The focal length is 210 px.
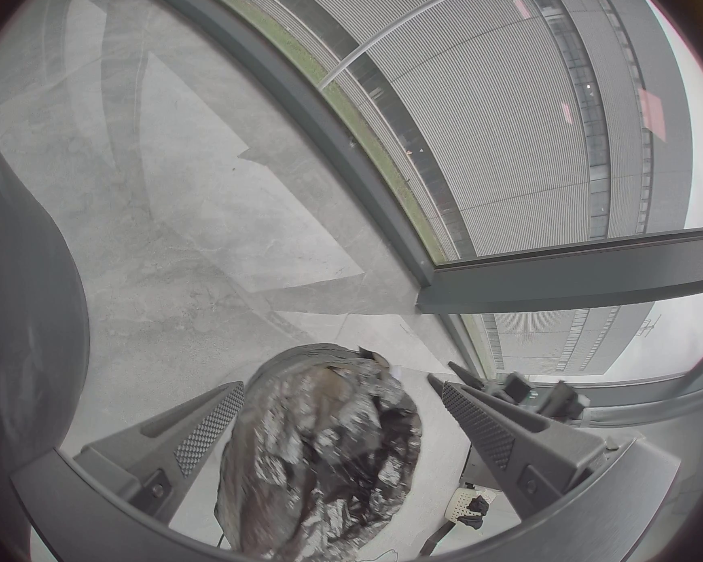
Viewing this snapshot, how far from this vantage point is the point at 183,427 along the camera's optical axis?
0.147ft

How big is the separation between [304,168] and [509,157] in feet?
1.514

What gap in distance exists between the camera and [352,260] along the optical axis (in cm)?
50.7

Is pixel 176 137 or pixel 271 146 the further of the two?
pixel 271 146

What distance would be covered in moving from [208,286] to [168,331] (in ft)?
0.292

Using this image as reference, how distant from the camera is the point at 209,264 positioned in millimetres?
280

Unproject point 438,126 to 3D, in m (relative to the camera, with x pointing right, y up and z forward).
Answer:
(0.195, 0.340, 0.379)

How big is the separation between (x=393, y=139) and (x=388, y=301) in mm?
428

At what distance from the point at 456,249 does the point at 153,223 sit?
2.509ft

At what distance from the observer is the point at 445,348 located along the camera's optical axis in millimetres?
899

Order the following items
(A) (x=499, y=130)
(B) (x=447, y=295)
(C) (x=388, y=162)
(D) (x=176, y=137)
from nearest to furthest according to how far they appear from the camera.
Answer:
(D) (x=176, y=137) → (A) (x=499, y=130) → (C) (x=388, y=162) → (B) (x=447, y=295)

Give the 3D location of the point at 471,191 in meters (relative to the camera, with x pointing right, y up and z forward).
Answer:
(0.307, 0.229, 0.471)

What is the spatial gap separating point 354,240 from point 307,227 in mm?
139

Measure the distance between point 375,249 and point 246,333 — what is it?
1.304 feet

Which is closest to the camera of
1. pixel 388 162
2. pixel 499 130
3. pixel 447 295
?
pixel 499 130

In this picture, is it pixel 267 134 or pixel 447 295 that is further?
pixel 447 295

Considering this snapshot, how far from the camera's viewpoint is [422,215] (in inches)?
23.76

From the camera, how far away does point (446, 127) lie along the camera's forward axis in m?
0.372

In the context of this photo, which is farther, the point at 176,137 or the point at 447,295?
the point at 447,295

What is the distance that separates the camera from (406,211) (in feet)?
2.011

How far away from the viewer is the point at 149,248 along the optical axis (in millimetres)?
217

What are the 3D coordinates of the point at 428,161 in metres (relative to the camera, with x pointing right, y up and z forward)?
(0.192, 0.293, 0.458)

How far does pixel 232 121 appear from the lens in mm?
310
